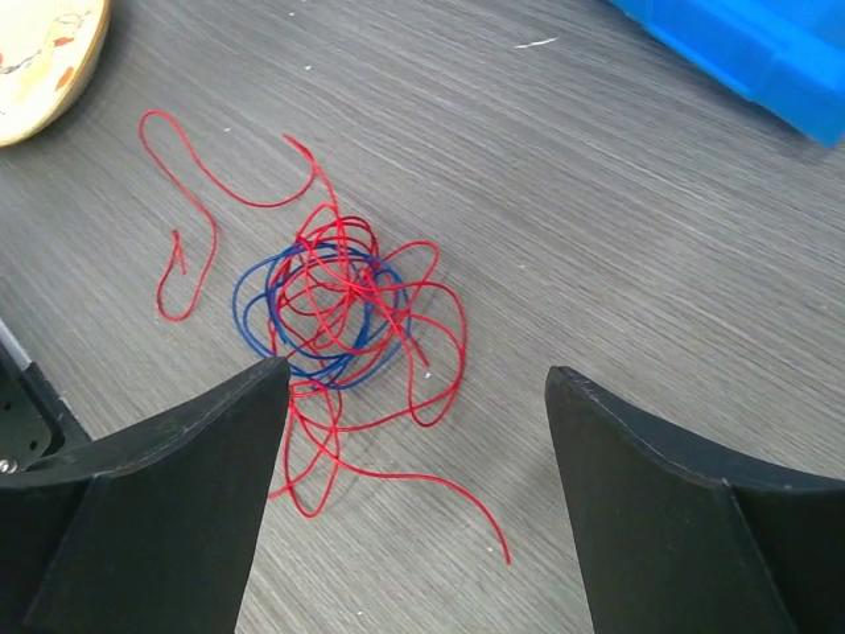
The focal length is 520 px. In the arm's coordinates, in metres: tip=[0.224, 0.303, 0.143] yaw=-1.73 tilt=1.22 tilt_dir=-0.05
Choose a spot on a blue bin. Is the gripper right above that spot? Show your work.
Blue bin: pixel (775, 52)
Where the gripper would land: (491, 427)
Error right in the picture ~ 0.138 m
Error up in the picture ~ 0.148 m
Picture right, in the arm's axes = (cos(yaw), sin(yaw)) = (cos(-1.73), sin(-1.73)) = (-0.159, -0.987)
Picture up, in the arm's axes = (-sin(yaw), cos(yaw)) = (0.987, -0.159)
Move = error right * picture right + error up * picture up = 0.138 * (-0.159, -0.987) + 0.148 * (0.987, -0.159) = (0.124, -0.160) m
Target = tip + move = (0.224, 0.303) + (0.124, -0.160) = (0.348, 0.143) m
Length of the move = sqrt(0.124**2 + (-0.160)**2) = 0.202 m
Lined up (within 0.02 m)? 0.202 >= 0.02, so no
